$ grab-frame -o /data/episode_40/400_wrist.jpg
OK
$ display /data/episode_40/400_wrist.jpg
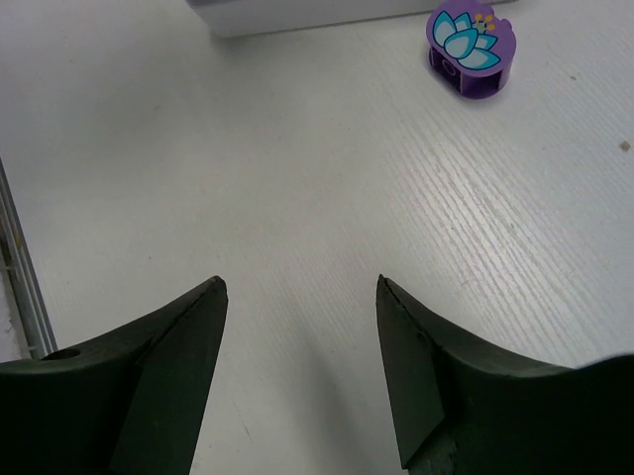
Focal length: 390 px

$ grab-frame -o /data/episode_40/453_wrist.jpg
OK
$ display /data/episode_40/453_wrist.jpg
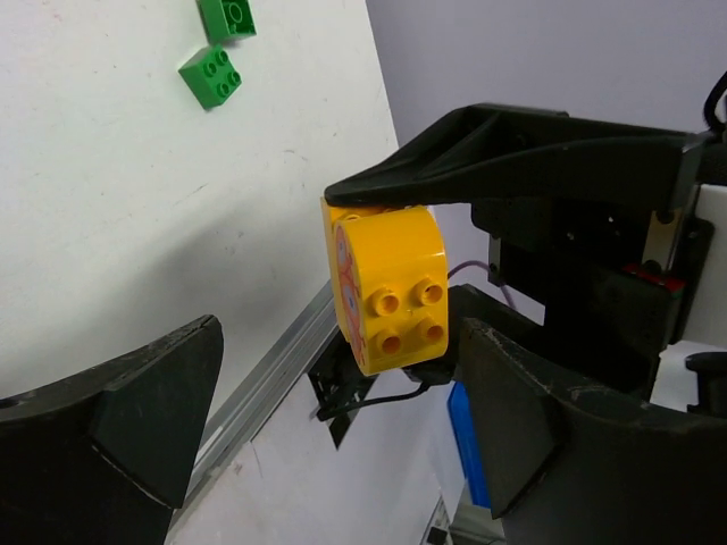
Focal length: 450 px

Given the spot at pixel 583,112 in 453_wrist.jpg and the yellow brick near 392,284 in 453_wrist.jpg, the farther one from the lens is the spot at pixel 583,112 in 453_wrist.jpg.
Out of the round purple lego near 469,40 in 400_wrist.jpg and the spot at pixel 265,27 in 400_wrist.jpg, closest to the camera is the round purple lego near 469,40 in 400_wrist.jpg.
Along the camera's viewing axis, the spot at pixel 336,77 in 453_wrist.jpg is 48.8 centimetres out.
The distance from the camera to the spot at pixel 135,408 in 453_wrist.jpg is 9.2 centimetres.
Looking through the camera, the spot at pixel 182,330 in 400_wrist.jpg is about 10.3 centimetres away.
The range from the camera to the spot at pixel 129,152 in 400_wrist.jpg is 37.4 centimetres.
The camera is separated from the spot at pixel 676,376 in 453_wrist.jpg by 39.1 centimetres.
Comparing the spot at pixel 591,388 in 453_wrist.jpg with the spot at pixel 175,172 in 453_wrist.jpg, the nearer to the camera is the spot at pixel 591,388 in 453_wrist.jpg.
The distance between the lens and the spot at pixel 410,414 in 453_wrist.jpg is 68.7 centimetres.
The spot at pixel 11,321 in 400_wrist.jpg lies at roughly 39.4 centimetres from the camera.
